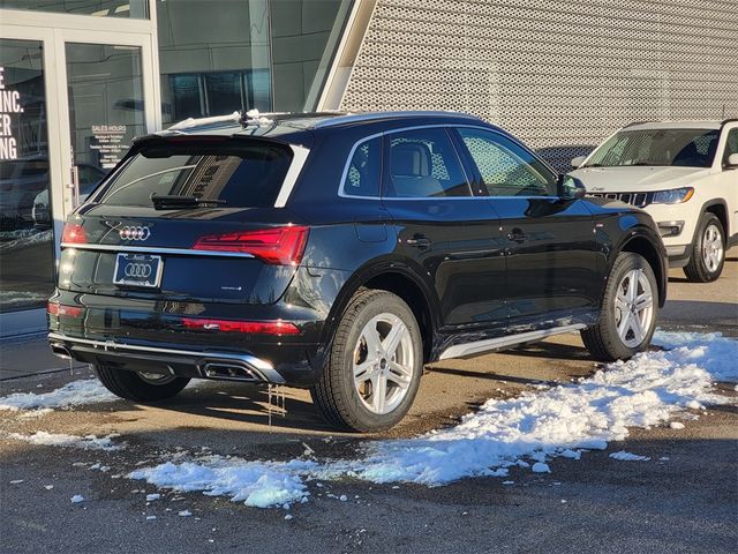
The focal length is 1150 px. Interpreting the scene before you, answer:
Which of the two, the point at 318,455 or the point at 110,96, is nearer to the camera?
the point at 318,455

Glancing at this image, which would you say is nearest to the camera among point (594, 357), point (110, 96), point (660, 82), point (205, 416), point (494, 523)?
point (494, 523)

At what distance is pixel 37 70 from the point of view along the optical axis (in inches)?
397

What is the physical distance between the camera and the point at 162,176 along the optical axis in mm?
6156

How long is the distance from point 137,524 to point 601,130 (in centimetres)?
1391

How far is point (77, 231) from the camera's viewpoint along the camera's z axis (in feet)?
20.0

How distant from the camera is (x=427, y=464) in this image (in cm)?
526

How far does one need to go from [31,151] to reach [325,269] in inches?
208

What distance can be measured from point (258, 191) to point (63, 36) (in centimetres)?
522

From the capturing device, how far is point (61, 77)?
10188 mm

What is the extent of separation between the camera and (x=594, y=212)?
761cm

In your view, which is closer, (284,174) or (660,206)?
(284,174)

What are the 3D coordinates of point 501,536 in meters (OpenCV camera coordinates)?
(0.50, 0.99, 4.38)

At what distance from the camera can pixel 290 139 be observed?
595 centimetres

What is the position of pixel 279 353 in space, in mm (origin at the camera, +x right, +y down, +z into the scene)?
(-432, 371, 5555)

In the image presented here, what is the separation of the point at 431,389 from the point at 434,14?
7849 mm

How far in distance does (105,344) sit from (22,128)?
471cm

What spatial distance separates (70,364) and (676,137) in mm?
7847

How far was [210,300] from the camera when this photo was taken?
5.56 m

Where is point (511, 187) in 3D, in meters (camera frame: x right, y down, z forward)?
(0.88, -0.55, 7.10)

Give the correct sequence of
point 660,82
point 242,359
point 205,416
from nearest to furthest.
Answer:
point 242,359
point 205,416
point 660,82

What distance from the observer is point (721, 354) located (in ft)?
25.2

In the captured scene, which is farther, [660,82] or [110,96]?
[660,82]
